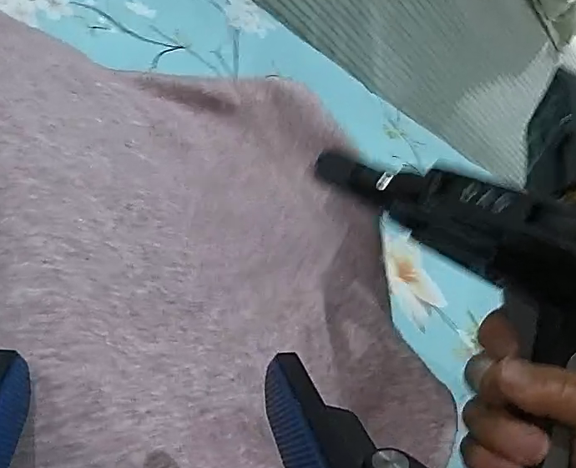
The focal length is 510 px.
What's the camera depth reading for the folded pink fleece garment at x=124, y=252?
A. 0.249 m
B. 0.357 m
C. 0.512 m
D. 0.174 m
D. 0.174 m
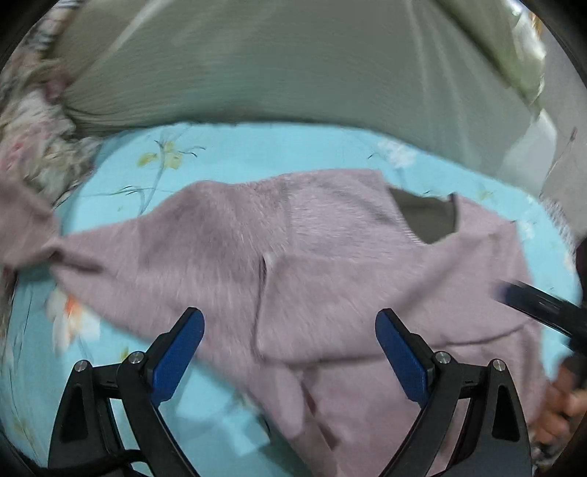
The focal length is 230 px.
What's the camera depth reading for the blue floral bed sheet at x=228, y=154?
A. 0.101 m
B. 0.179 m
C. 0.317 m
D. 0.057 m
C. 0.317 m
